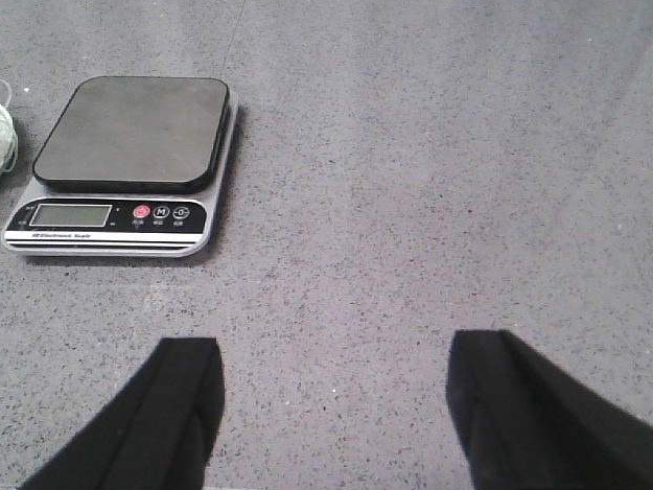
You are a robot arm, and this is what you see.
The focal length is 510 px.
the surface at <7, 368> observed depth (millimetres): 324
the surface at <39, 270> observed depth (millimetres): 374
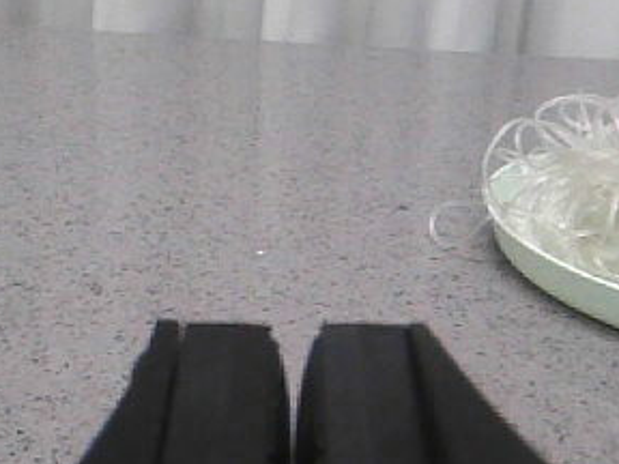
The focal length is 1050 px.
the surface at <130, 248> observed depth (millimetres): 421
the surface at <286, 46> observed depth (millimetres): 782
